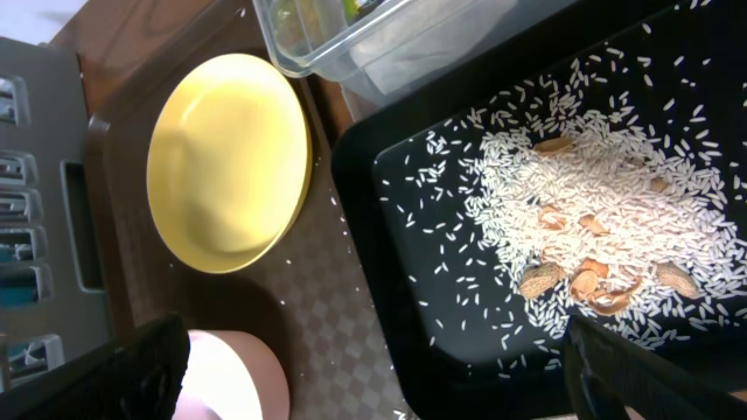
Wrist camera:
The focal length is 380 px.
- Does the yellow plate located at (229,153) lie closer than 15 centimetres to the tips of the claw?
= no
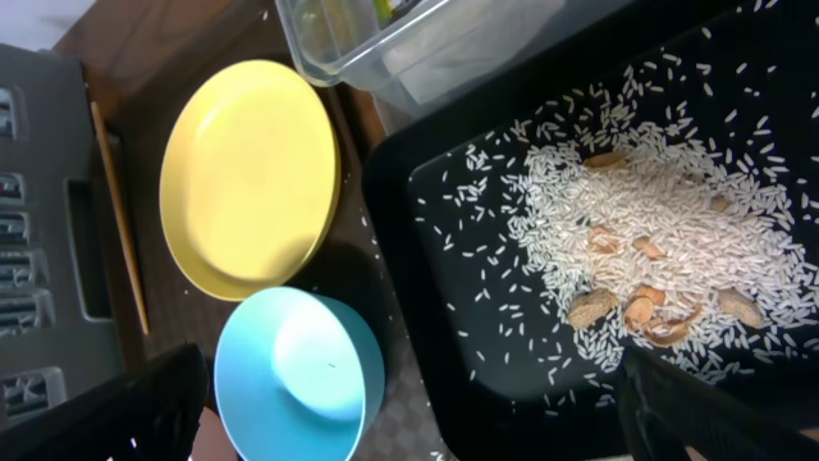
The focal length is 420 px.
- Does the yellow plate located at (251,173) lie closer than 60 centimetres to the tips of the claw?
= yes
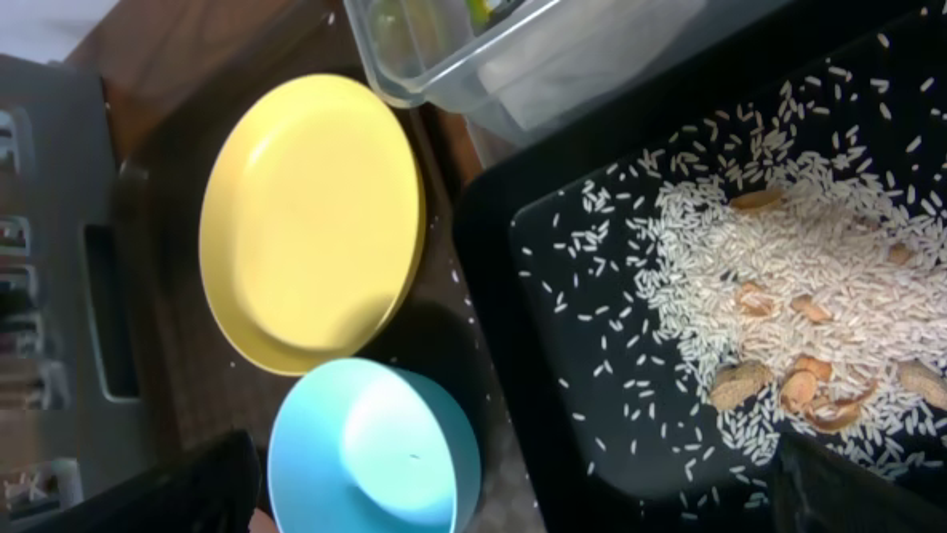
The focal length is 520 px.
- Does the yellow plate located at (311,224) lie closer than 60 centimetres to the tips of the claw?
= yes
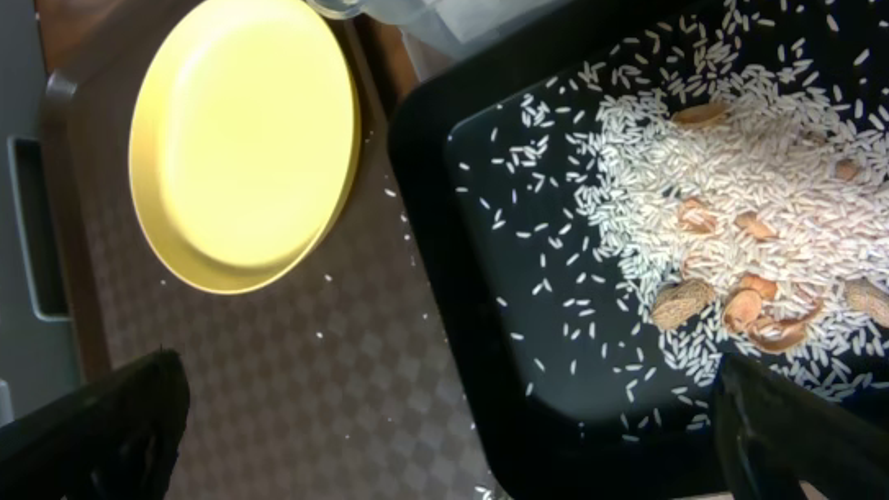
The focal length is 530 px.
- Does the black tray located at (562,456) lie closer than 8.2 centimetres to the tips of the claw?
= no
